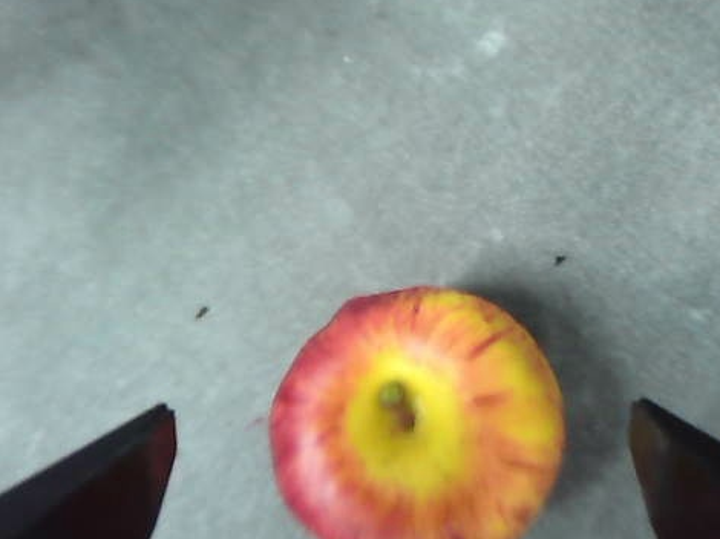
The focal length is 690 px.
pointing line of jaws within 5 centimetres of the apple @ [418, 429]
Yes

